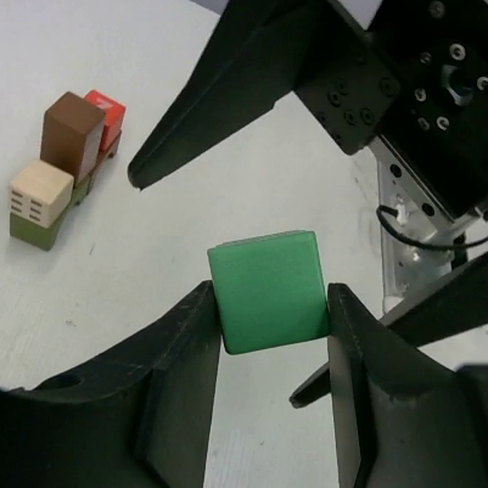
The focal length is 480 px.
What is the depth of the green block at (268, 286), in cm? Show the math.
Actual size ≈ 3.5 cm
Edge pixels: (259, 236), (280, 346)
Size in the image = √((280 - 259)² + (346 - 236)²) = 112 px
Distance = focal length · actual size / size in the image = 480 · 3.5 / 112 = 15.0 cm
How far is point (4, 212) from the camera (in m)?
0.36
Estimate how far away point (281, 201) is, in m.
0.50
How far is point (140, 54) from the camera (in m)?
0.52
